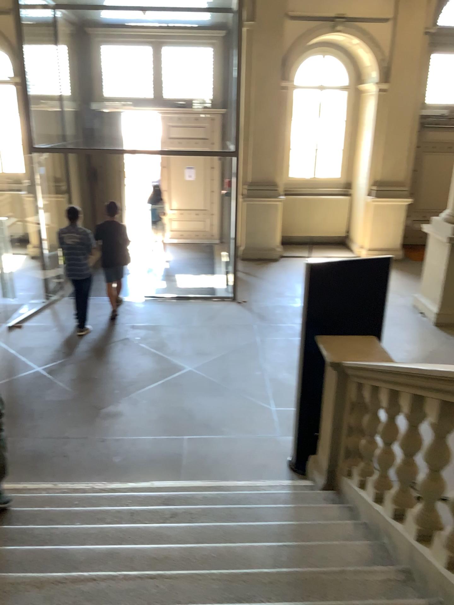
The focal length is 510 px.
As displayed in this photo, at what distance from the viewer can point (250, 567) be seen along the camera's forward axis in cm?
238

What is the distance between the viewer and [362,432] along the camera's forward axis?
3375 mm

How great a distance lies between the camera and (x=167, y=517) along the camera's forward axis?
3111 millimetres

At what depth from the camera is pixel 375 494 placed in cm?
309

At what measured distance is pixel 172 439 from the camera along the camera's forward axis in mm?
4656

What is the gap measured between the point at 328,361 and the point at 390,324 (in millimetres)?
865

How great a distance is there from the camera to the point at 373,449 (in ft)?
10.4

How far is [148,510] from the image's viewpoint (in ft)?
10.7

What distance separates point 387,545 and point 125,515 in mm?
1559

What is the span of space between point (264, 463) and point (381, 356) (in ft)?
5.01

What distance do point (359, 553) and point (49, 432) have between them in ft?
10.6

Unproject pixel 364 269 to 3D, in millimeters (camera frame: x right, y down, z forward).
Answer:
(1058, -203, 3873)

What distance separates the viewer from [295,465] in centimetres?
427

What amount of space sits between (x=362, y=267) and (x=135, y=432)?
2.60 metres

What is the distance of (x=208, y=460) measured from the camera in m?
4.33

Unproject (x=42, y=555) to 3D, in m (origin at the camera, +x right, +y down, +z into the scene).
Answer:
(-0.93, 1.32, 2.57)

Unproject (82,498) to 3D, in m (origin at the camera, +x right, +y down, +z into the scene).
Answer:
(-0.97, 1.38, 3.44)
